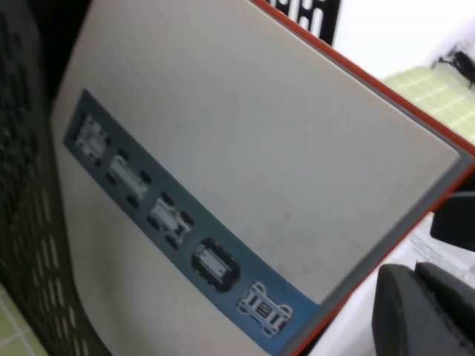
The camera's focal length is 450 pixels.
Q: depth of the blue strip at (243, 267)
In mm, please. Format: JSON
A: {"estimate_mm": 236}
